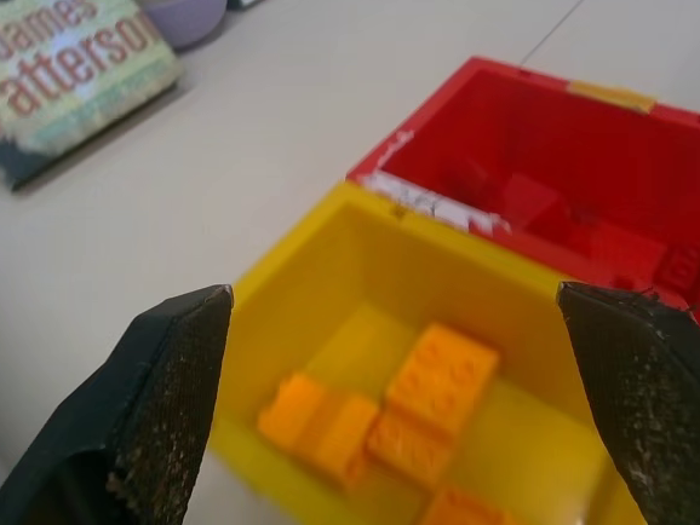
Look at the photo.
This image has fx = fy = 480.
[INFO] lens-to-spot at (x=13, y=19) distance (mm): 352
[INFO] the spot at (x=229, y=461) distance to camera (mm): 150
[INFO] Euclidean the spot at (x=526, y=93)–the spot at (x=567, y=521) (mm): 198
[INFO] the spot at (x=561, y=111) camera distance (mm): 237
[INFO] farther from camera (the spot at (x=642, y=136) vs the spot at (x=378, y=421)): spot at (x=642, y=136)
